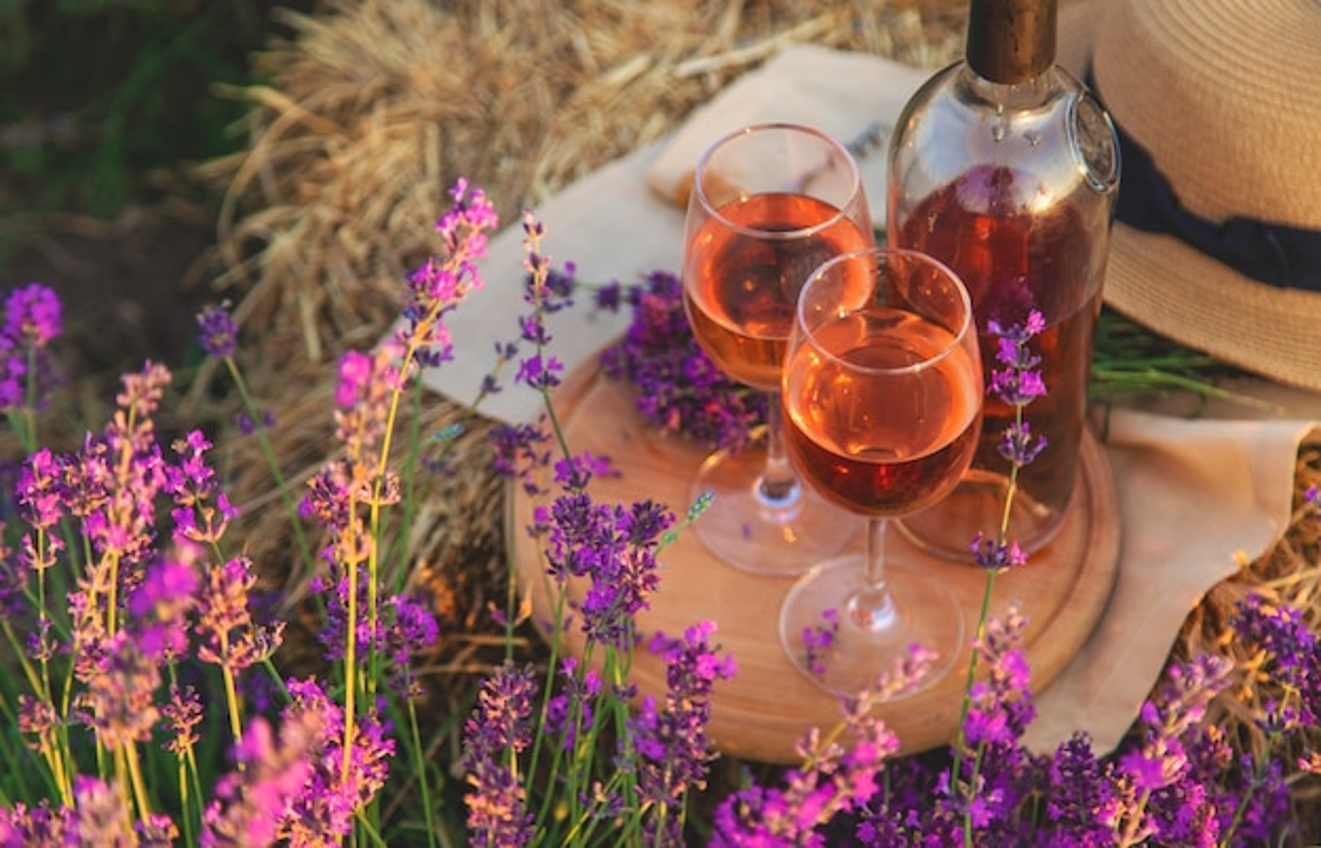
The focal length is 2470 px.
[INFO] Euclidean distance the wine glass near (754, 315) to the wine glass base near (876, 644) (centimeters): 15.1
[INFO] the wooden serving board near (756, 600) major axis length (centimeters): 23.9
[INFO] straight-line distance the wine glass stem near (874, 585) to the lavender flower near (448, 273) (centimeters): 28.7
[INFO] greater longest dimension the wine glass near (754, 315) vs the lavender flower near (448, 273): wine glass
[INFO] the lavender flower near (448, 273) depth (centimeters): 77.1
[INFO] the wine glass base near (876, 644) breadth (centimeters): 7.3
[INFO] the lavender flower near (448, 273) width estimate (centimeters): 1.9
